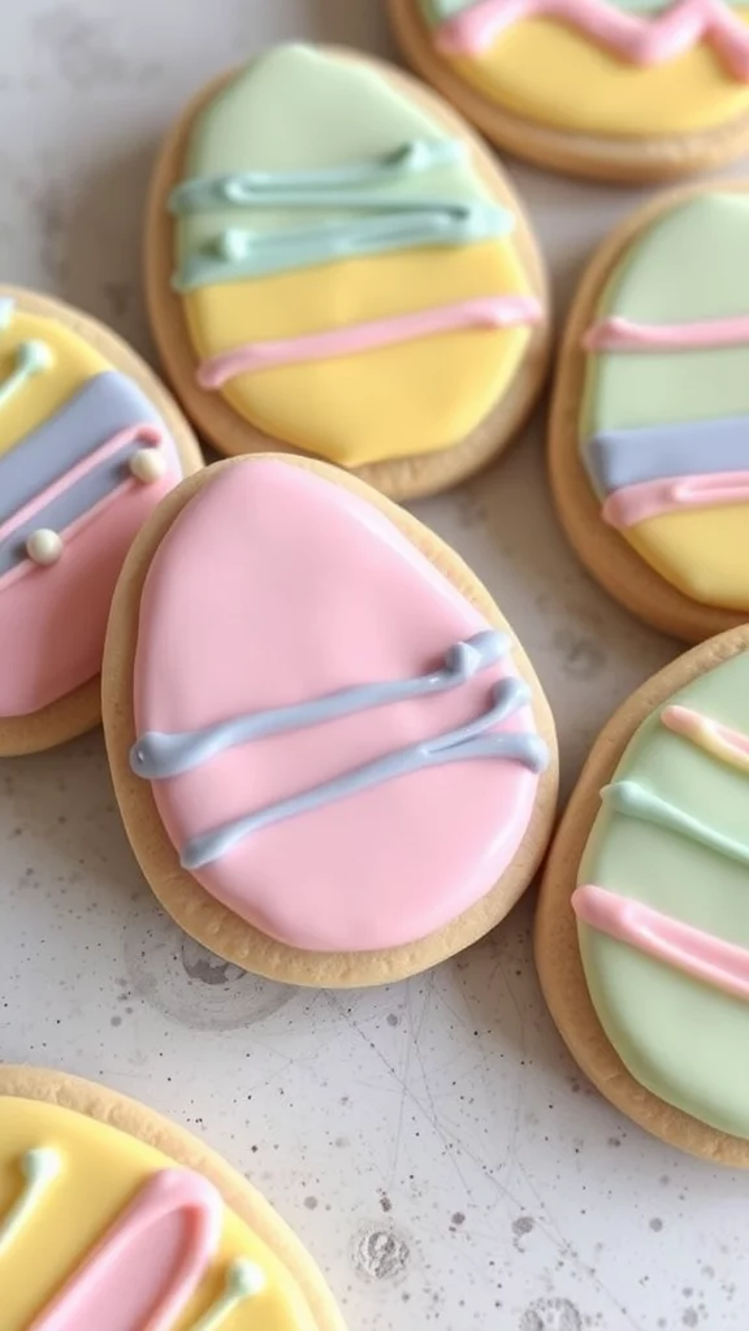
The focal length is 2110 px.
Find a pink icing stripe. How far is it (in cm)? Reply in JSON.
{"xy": [371, 335], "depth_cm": 32.5}
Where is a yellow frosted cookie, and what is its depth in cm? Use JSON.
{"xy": [342, 273], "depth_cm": 32.8}
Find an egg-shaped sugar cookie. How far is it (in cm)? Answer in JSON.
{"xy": [323, 729], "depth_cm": 29.9}
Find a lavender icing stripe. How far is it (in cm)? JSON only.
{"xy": [315, 711], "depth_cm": 29.9}
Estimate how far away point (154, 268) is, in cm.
33.5
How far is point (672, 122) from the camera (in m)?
0.340
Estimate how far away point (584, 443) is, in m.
0.326
